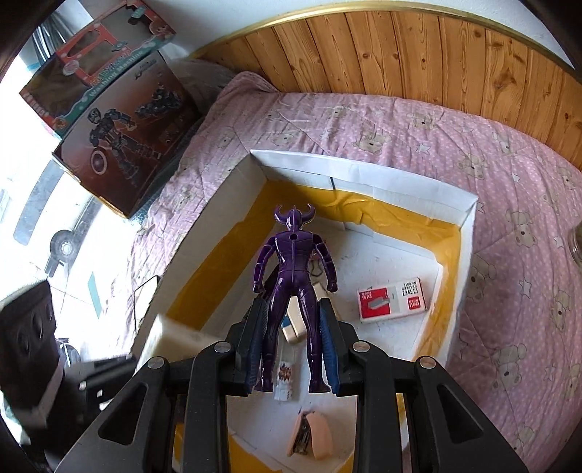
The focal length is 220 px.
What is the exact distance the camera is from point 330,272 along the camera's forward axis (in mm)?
130

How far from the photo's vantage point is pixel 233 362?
0.238 feet

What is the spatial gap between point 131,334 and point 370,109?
2.128 ft

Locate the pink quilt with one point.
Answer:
[509,218]

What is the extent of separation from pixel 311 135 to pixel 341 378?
411mm

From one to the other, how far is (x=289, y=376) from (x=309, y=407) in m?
0.044

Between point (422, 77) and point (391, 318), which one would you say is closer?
point (391, 318)

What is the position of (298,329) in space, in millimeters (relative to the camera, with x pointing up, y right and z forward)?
(-75, 7, 194)

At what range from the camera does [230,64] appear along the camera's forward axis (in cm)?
47.7

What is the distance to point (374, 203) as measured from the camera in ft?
0.628

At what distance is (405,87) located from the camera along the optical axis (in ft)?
1.114

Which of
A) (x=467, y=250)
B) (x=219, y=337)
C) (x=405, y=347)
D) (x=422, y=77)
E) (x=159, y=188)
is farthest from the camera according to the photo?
(x=159, y=188)

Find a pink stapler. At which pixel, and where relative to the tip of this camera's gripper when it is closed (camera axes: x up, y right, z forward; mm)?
(309,433), offset (-148, 18, 34)

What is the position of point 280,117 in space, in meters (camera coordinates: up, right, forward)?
(0.298, -0.025, 0.456)

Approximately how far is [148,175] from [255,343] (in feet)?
2.208

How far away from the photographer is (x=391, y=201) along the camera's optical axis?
0.174 meters

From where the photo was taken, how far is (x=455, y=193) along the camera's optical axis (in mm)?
125

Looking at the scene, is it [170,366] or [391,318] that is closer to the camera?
[170,366]

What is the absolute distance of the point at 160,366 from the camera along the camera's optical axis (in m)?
0.061
